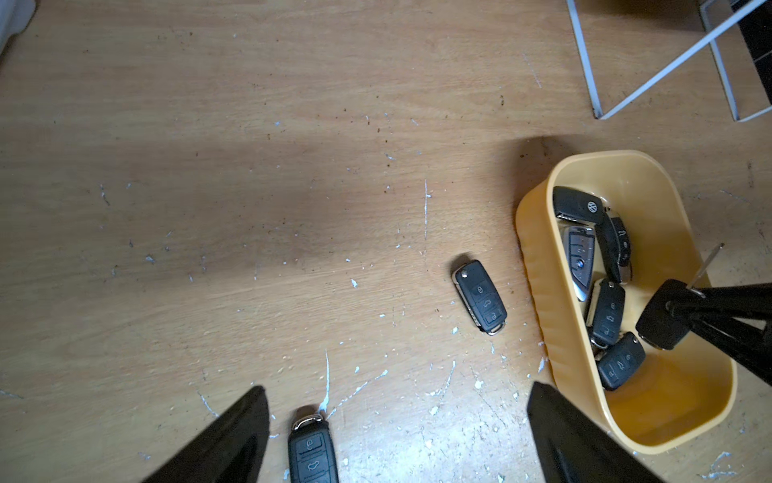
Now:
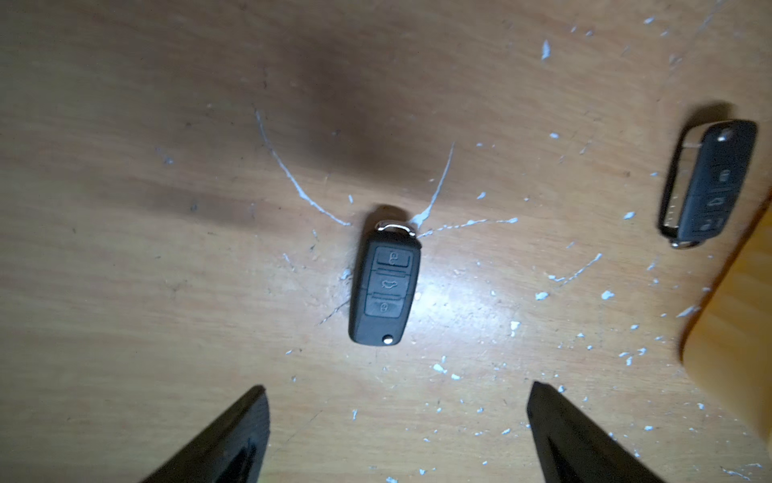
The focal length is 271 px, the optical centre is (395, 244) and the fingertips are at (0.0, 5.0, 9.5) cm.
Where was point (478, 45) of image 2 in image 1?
[318, 299]
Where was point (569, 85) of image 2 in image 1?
[375, 289]
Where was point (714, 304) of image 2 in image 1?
[550, 351]
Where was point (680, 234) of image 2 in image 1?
[485, 327]
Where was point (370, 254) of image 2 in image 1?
[293, 450]
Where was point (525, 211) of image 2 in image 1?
[389, 363]
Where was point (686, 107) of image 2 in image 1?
[444, 265]
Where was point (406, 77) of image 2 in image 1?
[285, 333]
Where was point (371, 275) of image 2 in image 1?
[298, 465]
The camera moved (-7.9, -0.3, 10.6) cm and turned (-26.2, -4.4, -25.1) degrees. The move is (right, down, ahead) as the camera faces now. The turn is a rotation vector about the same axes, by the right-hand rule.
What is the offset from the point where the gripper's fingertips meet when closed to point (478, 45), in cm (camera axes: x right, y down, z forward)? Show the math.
Same point in image 1: (318, 299)
Lens distortion: small
Without the rotation = (318, 299) rotated by (26.2, 4.4, 25.1) degrees = (348, 142)
Parallax in x = 348 − 478 = -130 px
Pixels from centre = 348 − 395 = -47 px
Depth = (focal length × move right − pixels from centre × move ahead) ÷ parallax = (271 × (-7.9) − (-47) × 10.6) ÷ (-130) = (-2140.9 − (-498.2)) ÷ (-130) = -1642.7 ÷ (-130) = 12.6 cm
Right of the camera ≈ 3.9 cm
Down from the camera ≈ -8.7 cm
From the fingertips = (right, down, depth) − fingertips = (3.9, -8.7, 12.6) − (0.0, 5.0, 9.5) = (3.9, -13.7, 3.1) cm
Is that point where the fingertips would close? no
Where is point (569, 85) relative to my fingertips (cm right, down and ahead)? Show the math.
Same point in image 1: (375, 289)
Lens distortion: small
Without the rotation = (375, 289) rotated by (26.2, 4.4, 25.1) degrees = (405, 158)
Parallax in x = 405 − 569 = -164 px
Pixels from centre = 405 − 395 = 10 px
Depth = (focal length × move right − pixels from centre × move ahead) ÷ parallax = (271 × (-7.9) − 10 × 10.6) ÷ (-164) = (-2140.9 − 106) ÷ (-164) = -2246.9 ÷ (-164) = 13.7 cm
Right of the camera ≈ 8.8 cm
Down from the camera ≈ -7.6 cm
From the fingertips = (right, down, depth) − fingertips = (8.8, -7.6, 13.7) − (0.0, 5.0, 9.5) = (8.8, -12.6, 4.2) cm
Is that point where the fingertips would close? no
